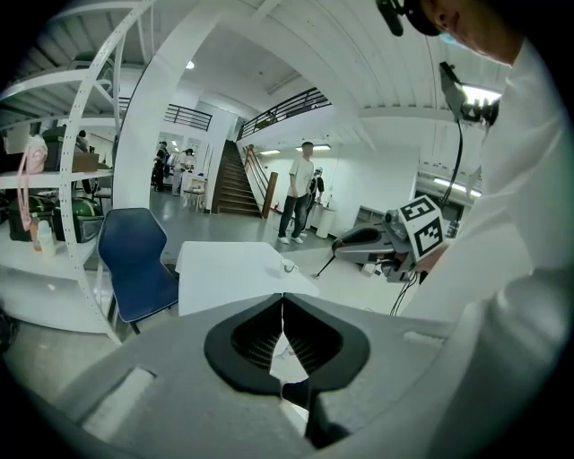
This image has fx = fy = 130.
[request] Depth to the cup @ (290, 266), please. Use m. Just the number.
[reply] 0.69
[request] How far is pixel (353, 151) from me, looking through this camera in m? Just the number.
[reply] 3.10
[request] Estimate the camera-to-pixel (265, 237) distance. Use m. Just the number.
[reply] 2.43
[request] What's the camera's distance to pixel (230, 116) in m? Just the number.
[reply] 5.02
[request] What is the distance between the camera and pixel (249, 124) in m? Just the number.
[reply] 5.30
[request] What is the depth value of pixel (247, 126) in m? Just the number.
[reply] 5.35
